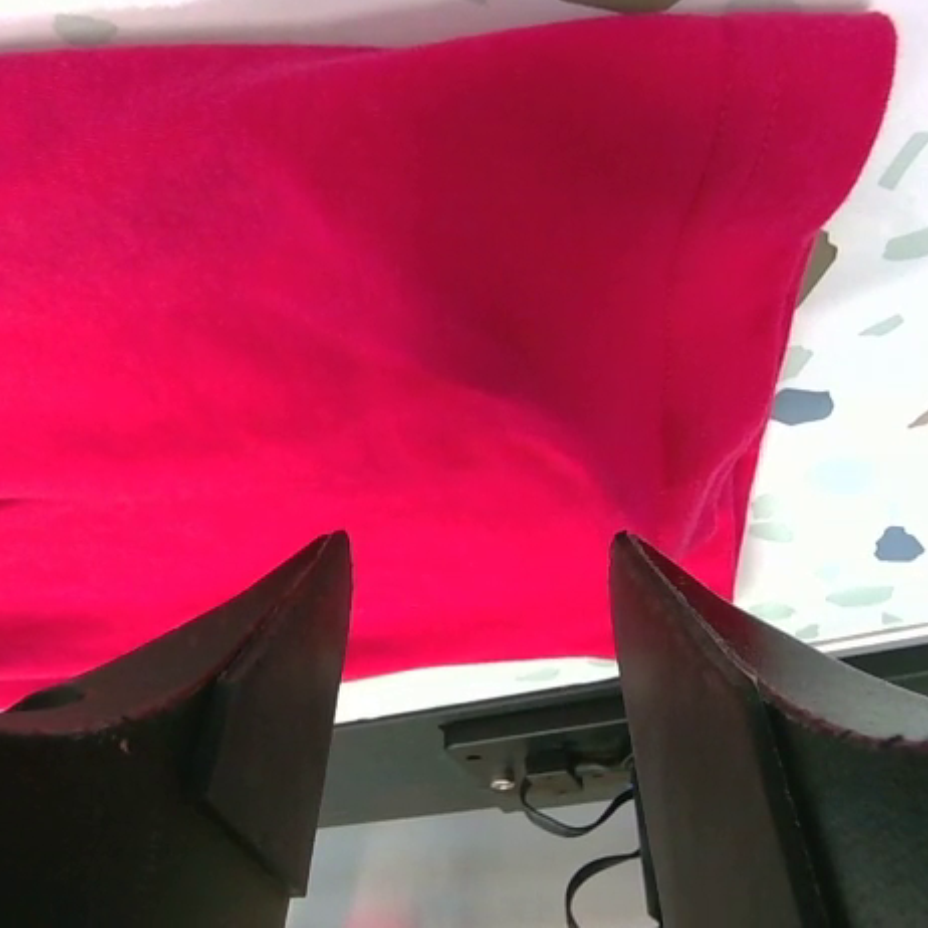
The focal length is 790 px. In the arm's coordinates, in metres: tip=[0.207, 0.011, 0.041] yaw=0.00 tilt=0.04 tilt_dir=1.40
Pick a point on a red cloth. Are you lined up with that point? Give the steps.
Red cloth: at (181, 314)
Spot straight below the gripper: (478, 418)
Error right in the picture: about -0.058 m
Error up in the picture: about 0.027 m
Picture right, in the arm's axes = (cos(yaw), sin(yaw)) = (cos(0.00), sin(0.00)) = (1.000, 0.000)
Picture up, in the arm's axes = (-sin(yaw), cos(yaw)) = (0.000, 1.000)
Move = error right * picture right + error up * picture up = -0.058 * (1.000, 0.000) + 0.027 * (0.000, 1.000) = (-0.058, 0.027) m
Target = tip + move = (0.207, 0.011) + (-0.058, 0.027) = (0.149, 0.038) m
Length of the move = sqrt((-0.058)^2 + 0.027^2) = 0.064 m
Lined up (within 0.02 m)? 0.064 >= 0.02, so no
